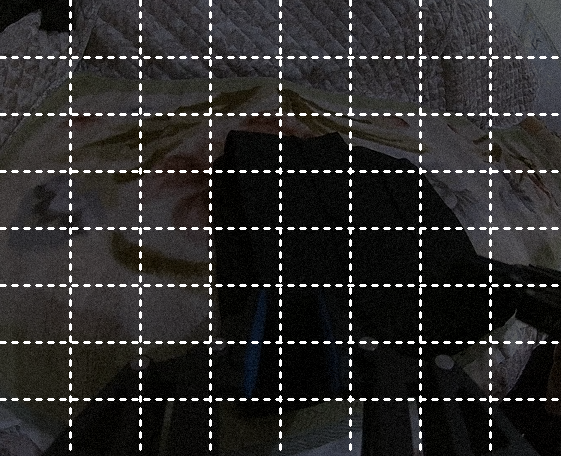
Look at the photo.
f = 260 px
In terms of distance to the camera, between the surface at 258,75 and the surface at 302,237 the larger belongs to the surface at 258,75.
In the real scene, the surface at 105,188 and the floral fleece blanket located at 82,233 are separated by 2.1 inches, point to point.
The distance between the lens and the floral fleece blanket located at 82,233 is 5.7 inches.
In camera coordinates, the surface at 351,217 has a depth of 6.4 inches.
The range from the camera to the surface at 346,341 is 3.1 inches.
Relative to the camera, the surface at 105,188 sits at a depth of 7.1 inches.
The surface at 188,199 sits 7.7 inches from the camera.
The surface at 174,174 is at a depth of 8.5 inches.
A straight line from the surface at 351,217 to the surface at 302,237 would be 1.6 inches long.
